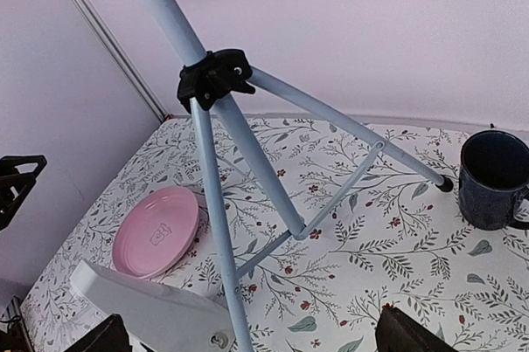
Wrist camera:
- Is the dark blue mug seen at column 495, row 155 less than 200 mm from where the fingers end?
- No.
